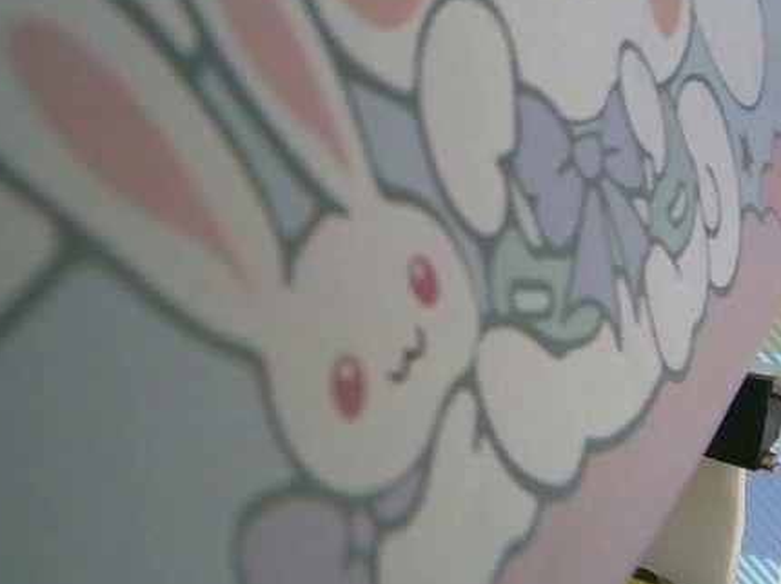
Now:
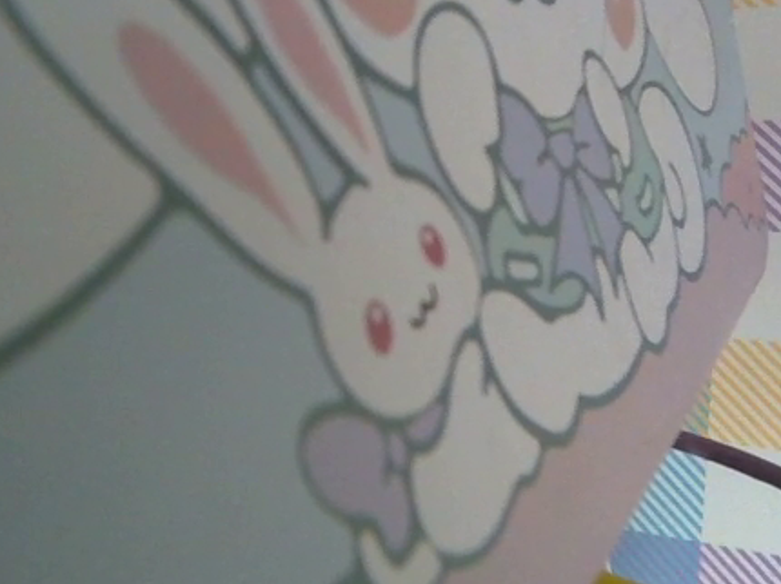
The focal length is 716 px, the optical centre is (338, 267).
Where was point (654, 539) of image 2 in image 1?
hidden
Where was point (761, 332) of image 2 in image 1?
out of view
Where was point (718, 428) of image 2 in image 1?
out of view
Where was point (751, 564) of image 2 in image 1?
out of view
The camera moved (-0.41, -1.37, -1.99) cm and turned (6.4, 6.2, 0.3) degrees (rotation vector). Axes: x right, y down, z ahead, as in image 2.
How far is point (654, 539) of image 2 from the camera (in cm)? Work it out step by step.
Match in image 1: hidden, so can't triangulate
Depth ≈ 61.1 cm
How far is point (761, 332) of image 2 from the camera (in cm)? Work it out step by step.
Match in image 1: out of view, so can't triangulate
Depth ≈ 56.8 cm
